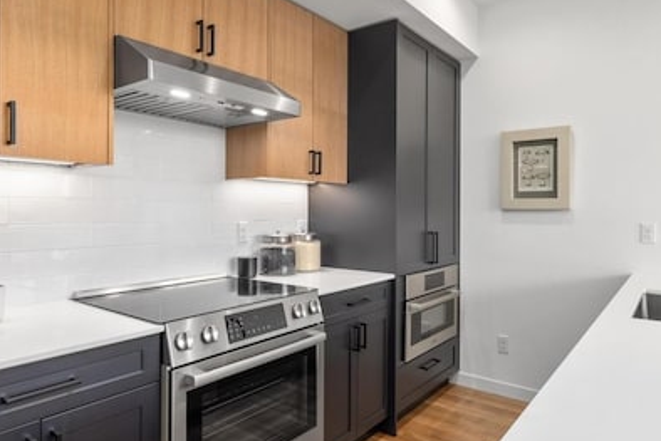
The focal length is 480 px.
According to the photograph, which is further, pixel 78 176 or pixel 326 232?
pixel 326 232

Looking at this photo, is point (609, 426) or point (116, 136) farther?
point (116, 136)

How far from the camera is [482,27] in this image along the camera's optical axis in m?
3.25

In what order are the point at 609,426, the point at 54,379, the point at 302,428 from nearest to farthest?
the point at 609,426 < the point at 54,379 < the point at 302,428

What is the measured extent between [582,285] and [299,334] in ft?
6.24

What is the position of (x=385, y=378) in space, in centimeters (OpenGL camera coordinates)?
(31, -89, -273)

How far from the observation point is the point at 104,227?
205 centimetres

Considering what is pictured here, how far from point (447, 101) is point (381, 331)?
1616mm

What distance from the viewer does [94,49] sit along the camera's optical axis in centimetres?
168

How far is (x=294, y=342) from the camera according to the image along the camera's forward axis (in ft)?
6.40

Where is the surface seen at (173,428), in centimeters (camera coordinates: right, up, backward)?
(-50, -66, -155)

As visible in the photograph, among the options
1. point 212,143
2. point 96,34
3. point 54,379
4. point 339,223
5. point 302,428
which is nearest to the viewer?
point 54,379

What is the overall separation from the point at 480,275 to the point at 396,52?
161cm

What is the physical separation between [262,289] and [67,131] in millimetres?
1020

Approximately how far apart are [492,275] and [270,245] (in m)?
1.56

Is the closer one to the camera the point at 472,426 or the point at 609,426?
the point at 609,426

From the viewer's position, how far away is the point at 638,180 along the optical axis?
8.97 feet

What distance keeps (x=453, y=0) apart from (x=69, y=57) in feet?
7.41

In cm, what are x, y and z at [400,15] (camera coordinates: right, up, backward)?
(39, 115, -264)

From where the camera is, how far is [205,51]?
6.61ft

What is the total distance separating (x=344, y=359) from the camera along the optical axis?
7.82ft

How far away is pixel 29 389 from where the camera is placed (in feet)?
4.15

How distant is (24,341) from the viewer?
54.3 inches
